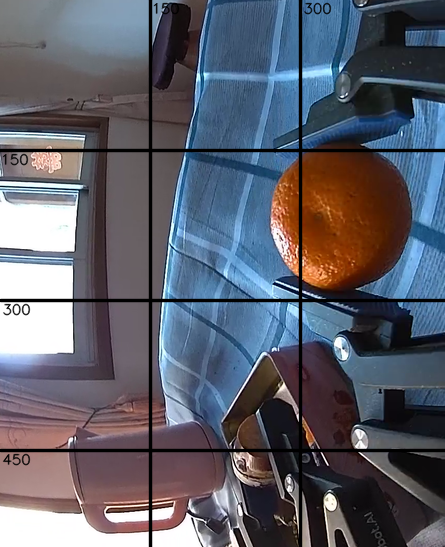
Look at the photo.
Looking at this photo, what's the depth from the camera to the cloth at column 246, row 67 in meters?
0.30 metres
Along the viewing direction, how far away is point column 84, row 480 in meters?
0.36 metres
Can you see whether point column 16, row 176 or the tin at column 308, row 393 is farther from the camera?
Point column 16, row 176
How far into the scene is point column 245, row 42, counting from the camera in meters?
0.29 metres
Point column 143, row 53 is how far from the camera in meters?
1.92 metres
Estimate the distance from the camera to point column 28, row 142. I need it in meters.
1.81 metres
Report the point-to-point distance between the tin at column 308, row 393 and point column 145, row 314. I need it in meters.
1.19 metres
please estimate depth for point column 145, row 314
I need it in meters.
1.34 metres
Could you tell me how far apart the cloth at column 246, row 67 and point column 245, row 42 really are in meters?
0.03 metres
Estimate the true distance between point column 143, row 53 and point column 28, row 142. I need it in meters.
1.10 metres
